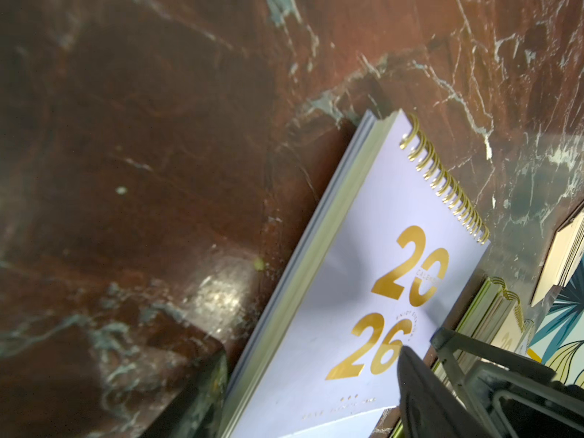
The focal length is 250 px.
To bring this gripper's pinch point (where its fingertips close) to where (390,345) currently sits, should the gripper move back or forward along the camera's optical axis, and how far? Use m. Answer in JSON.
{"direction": "forward", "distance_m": 0.044}

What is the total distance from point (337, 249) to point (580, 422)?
5.32 inches

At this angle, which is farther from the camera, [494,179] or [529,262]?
[529,262]

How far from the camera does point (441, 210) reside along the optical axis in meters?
0.116

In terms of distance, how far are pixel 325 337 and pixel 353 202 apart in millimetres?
56

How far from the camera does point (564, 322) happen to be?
0.574 m

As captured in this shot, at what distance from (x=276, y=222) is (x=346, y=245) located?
1.08 inches

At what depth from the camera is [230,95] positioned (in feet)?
0.230

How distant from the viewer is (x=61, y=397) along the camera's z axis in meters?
0.075

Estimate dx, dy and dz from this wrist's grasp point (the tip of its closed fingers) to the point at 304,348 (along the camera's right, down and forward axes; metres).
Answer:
(-0.003, -0.001, 0.005)

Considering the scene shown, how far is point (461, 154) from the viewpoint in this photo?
13.7cm

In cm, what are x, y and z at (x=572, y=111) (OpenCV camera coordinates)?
(26.4, -9.5, 20.7)

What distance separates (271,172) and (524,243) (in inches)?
13.12

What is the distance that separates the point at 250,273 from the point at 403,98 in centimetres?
9.3

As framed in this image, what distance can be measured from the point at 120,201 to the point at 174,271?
24mm

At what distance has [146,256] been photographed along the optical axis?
0.241ft

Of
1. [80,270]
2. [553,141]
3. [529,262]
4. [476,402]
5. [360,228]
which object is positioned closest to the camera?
[80,270]

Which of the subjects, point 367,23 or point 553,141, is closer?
point 367,23

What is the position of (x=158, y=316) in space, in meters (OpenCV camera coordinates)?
(-0.041, 0.029, 0.081)

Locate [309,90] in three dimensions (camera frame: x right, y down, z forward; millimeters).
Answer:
(6, -40, 80)

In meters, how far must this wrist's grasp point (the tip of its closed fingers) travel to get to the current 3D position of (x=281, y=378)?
0.016

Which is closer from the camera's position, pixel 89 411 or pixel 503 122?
pixel 89 411

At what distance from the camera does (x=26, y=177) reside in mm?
57

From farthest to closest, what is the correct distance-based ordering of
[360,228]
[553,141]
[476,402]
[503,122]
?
[553,141] > [503,122] > [476,402] > [360,228]

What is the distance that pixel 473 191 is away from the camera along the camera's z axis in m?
0.160

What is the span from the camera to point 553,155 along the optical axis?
0.219m

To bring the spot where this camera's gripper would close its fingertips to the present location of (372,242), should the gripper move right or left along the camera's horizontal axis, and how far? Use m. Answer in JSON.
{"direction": "right", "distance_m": 0.025}
